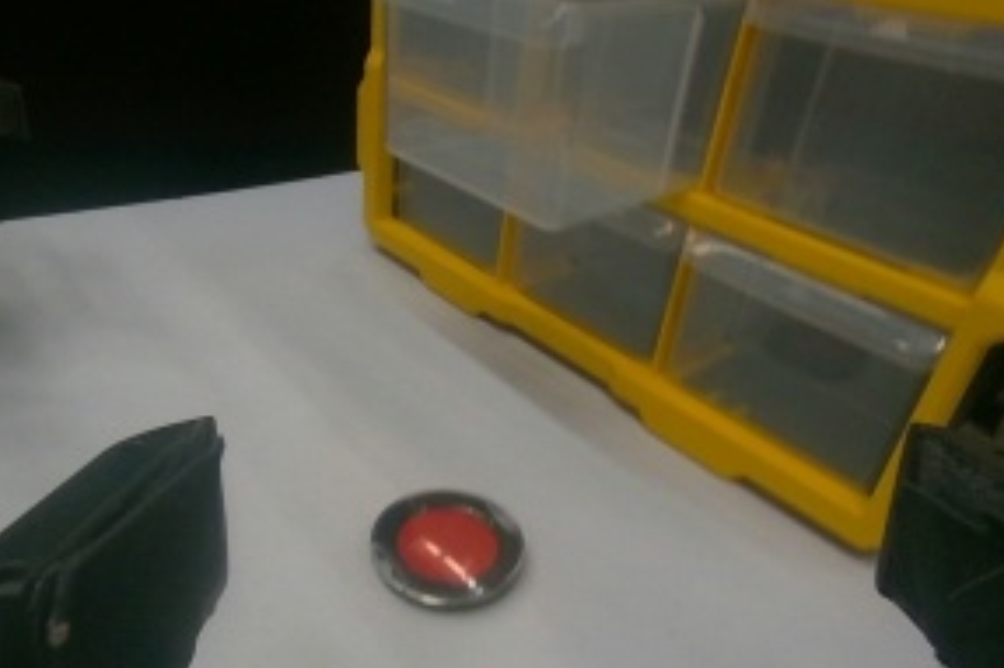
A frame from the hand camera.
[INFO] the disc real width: 58 millimeters
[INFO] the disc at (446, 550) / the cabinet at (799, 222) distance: 194 millimeters
